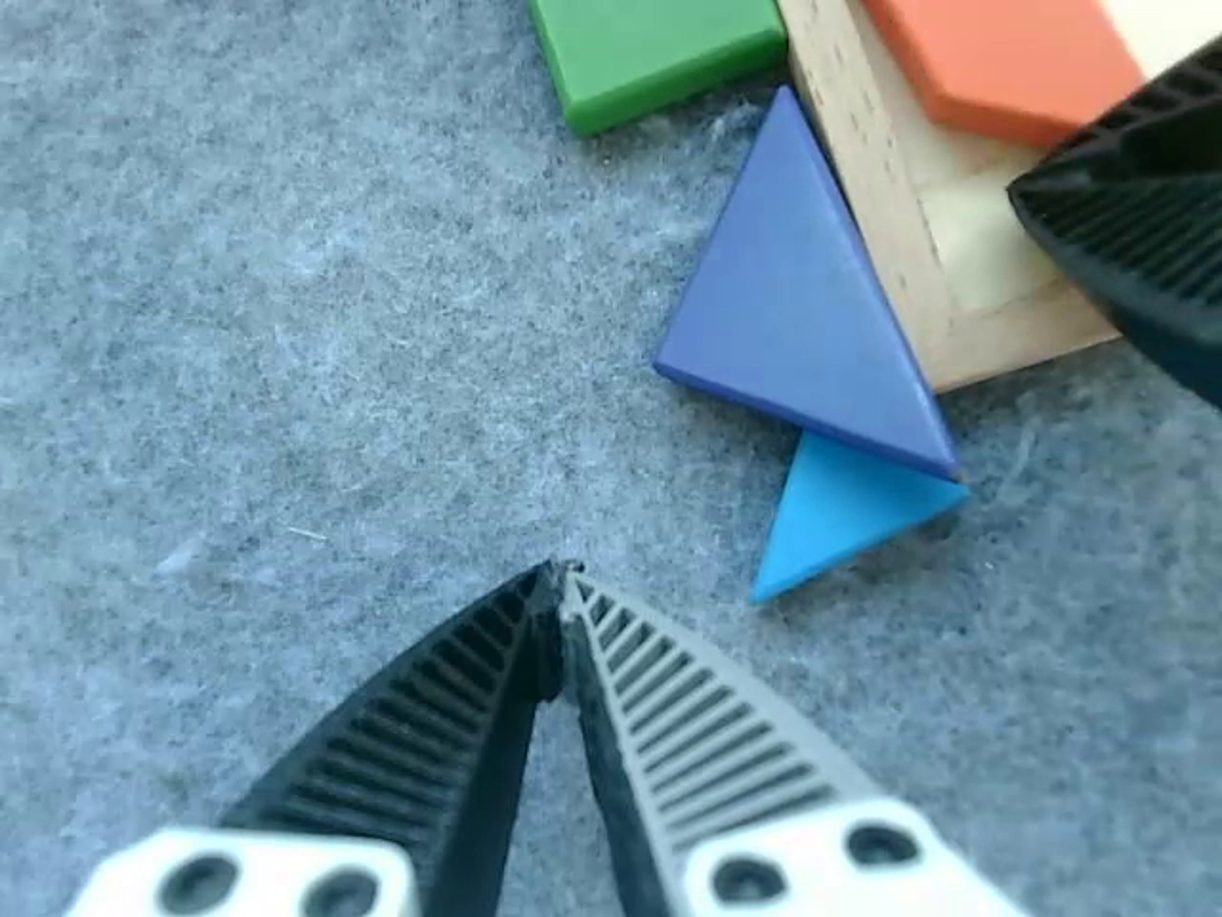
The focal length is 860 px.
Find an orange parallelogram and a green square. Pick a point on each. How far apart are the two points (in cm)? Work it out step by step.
Orange parallelogram: at (1011, 56), depth ≈ 12.2 cm
Green square: at (650, 48), depth ≈ 13.2 cm
Gap in the image plane ≈ 5.1 cm
Depth gap = 13.2 − 12.2 = 1.0 cm
Straight-line distance = √(gap in the image plane² + depth gap²) = √(5.1² + 1.0²) = 5.2 cm
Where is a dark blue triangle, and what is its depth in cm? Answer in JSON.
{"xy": [810, 304], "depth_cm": 12.0}
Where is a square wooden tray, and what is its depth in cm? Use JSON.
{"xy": [957, 256], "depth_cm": 12.5}
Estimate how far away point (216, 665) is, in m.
0.144
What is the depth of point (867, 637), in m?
0.128
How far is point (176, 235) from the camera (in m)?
0.152
